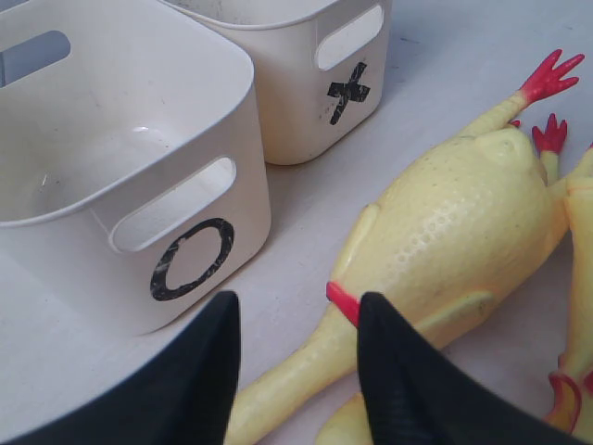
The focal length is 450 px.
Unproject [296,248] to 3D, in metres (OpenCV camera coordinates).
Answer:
(0.001, 0.037, 0.358)

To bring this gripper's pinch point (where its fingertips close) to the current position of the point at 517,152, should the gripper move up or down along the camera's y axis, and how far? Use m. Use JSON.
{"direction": "up", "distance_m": 0.055}

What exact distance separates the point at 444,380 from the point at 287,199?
320mm

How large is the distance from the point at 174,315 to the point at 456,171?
0.21m

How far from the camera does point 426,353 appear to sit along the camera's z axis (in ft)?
0.28

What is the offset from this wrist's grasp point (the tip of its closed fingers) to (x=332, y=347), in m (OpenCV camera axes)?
(0.017, 0.041, 0.110)

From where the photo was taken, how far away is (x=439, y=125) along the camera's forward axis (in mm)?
436

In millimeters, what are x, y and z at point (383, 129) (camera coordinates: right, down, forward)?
(85, -70, 441)

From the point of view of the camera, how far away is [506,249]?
0.709 ft

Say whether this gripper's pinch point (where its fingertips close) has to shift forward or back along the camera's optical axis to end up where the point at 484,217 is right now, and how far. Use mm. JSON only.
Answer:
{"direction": "forward", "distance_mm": 93}

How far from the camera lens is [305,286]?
334mm

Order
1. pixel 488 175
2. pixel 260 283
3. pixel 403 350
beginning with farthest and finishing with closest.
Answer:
pixel 260 283, pixel 488 175, pixel 403 350

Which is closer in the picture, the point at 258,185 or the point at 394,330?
the point at 394,330

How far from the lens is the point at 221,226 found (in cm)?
29.7

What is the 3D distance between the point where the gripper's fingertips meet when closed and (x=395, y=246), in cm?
11.8

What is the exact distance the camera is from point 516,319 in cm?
30.2

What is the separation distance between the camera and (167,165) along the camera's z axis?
0.755ft

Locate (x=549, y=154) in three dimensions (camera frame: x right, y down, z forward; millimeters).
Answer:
(212, -40, 383)

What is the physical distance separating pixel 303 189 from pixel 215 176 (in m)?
0.08

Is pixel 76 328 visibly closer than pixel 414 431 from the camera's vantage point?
No

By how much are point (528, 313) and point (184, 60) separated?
0.31 m

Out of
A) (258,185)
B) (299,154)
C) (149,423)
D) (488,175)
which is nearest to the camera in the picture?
(149,423)

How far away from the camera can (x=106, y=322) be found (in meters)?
0.30

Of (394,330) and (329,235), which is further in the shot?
(329,235)

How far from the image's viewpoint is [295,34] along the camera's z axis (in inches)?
12.33

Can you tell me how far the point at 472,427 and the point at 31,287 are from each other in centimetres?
37.6
